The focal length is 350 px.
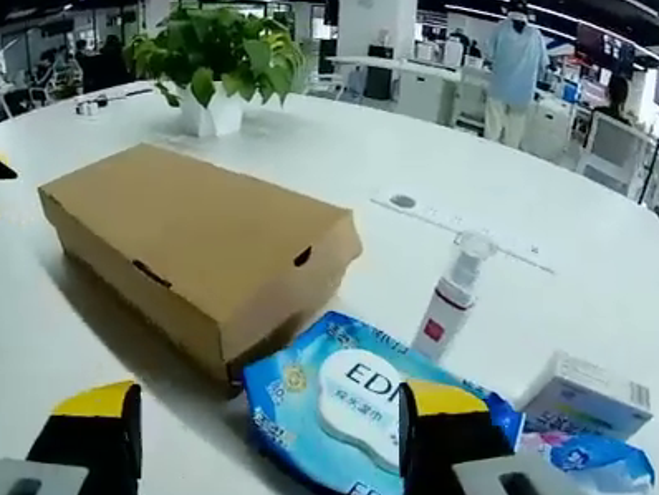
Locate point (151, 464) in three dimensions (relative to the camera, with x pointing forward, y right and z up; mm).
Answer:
(173, -108, -144)

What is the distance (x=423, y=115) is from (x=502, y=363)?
2.983 metres

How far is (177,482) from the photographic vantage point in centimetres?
16.8

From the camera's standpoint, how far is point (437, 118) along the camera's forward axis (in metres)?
2.842

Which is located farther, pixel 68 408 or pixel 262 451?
pixel 262 451

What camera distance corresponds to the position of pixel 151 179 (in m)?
0.301

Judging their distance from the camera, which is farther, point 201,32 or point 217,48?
point 217,48

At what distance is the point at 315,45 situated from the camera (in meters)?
5.120

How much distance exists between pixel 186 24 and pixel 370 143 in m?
0.452

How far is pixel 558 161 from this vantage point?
2.284m

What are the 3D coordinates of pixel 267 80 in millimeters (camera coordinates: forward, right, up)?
(629, -114, 332)

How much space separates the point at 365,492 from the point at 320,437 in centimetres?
4.2

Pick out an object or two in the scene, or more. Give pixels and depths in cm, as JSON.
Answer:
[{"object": "blue wipes pack", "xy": [375, 416], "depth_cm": 18.9}]

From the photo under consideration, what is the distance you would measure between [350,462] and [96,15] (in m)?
7.207

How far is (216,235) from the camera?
0.780ft

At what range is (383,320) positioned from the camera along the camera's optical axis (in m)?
0.314

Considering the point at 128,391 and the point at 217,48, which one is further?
the point at 217,48

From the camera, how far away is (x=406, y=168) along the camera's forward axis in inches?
24.94
